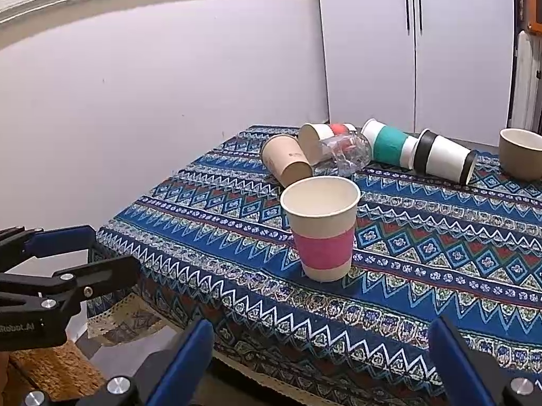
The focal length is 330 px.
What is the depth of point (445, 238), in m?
0.37
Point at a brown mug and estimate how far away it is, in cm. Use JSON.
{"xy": [525, 153], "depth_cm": 43.1}
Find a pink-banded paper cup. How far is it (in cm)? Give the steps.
Location: (320, 255)
Opposite edges: (309, 277), (323, 176)
Apparent size = sqrt((323 - 309)^2 + (277 - 176)^2) = 102 px
Real size ≈ 10.6 cm
Distance from the camera = focal length * real size / apparent size = 330 * 10.6 / 102 = 34.3 cm
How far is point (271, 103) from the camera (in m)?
1.34
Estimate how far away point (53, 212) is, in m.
0.59
